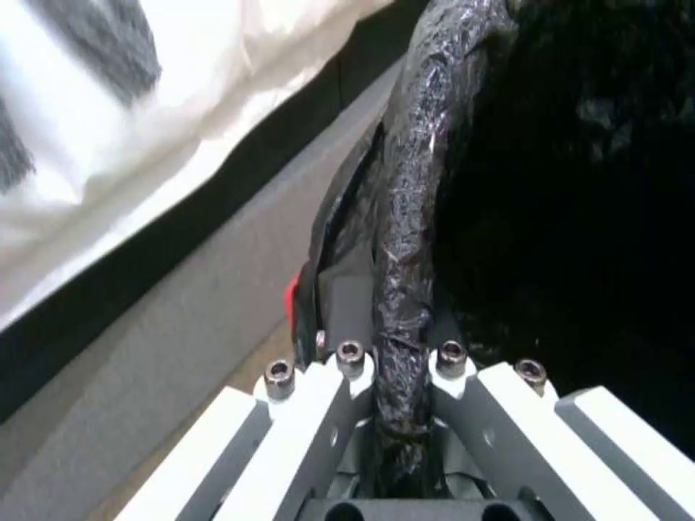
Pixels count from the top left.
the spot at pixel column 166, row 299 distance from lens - 383 millimeters
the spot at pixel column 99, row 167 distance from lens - 224 millimeters
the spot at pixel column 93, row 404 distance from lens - 362 millimeters
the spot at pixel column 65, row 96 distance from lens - 200 millimeters
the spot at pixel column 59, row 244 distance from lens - 228 millimeters
